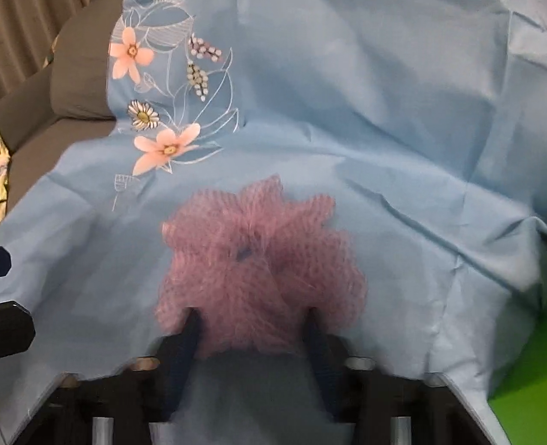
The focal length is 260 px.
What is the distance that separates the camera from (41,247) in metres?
0.193

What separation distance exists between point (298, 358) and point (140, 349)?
0.089 meters

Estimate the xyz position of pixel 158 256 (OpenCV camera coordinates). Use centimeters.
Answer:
(-8.2, 2.3, 17.5)

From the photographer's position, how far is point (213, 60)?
269mm

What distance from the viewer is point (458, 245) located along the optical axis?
15.1cm

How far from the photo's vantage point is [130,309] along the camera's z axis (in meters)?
0.145

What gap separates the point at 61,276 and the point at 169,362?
18.0cm

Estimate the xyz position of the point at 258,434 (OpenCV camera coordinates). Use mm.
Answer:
(-5, 96, 92)

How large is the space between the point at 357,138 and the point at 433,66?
106 mm

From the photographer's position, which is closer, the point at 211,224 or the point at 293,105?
the point at 211,224

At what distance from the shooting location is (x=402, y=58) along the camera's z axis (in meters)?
0.166

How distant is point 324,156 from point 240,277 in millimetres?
146

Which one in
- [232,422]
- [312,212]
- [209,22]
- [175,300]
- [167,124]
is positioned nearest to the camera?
[232,422]

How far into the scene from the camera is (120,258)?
0.580ft

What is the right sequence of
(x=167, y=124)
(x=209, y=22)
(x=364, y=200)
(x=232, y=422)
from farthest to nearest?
(x=167, y=124) → (x=209, y=22) → (x=364, y=200) → (x=232, y=422)

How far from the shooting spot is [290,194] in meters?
0.200

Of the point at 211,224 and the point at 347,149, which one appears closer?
the point at 211,224

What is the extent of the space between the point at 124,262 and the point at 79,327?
0.200 feet

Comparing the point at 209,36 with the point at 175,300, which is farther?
the point at 209,36

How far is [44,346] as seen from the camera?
0.402 feet

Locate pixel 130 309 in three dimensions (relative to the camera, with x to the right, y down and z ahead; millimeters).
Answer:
(-91, 55, 145)

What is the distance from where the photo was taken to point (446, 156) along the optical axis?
0.637ft

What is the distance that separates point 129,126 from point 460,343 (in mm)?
470
